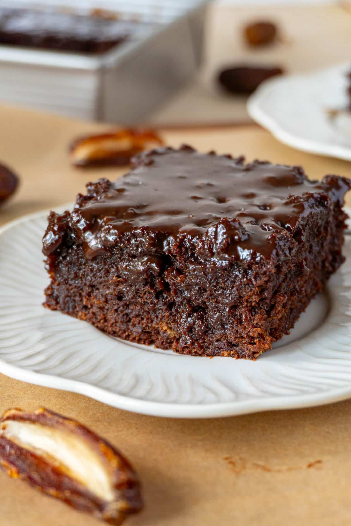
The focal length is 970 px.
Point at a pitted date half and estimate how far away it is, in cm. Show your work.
Position in the image: (111, 147)
Edges: (69, 155), (160, 138)
Apparent size = √((160 - 69)² + (155 - 138)²) = 93 px
Actual size ≈ 3.9 cm
Depth = focal length × actual size / apparent size = 970 × 3.9 / 93 = 40.7 cm
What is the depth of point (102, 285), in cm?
29.9
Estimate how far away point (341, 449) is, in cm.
26.7
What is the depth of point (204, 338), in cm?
29.0
